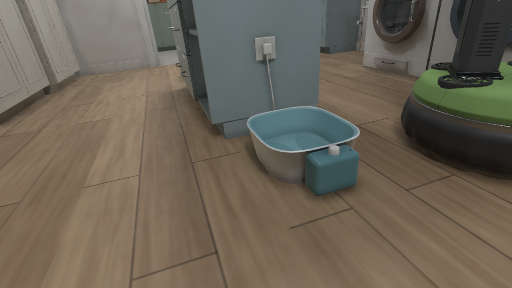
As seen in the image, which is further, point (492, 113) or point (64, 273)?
point (492, 113)

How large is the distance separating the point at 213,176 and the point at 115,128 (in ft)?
2.561

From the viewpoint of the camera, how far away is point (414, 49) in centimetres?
177.2

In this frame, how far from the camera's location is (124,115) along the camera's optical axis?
5.098 feet

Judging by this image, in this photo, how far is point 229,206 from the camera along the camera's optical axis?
0.738 m

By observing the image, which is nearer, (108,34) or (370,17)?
(370,17)

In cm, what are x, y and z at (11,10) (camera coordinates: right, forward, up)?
(-170.1, 184.8, 92.9)

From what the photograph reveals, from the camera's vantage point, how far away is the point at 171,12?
65.23 inches

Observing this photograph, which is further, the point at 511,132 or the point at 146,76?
the point at 146,76

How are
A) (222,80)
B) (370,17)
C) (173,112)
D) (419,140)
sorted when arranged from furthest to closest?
1. (370,17)
2. (173,112)
3. (222,80)
4. (419,140)

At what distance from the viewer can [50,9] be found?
2407 millimetres

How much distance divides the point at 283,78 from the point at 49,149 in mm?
1085

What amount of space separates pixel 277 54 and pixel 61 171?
94.1 cm

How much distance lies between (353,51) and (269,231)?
9.744ft

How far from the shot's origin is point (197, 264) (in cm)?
57.1

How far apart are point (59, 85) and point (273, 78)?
2267 mm

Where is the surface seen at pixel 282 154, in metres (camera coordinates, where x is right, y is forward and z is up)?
(0.075, 0.752, -0.030)

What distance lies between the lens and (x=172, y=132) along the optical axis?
1.260 metres

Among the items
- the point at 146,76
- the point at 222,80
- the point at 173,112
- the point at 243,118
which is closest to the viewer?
the point at 222,80

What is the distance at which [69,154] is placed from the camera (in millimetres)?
1125

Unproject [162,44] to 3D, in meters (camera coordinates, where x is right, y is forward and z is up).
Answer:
(-1.641, 4.664, 1.746)

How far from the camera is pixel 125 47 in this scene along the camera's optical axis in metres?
3.000

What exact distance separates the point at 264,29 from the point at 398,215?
779mm
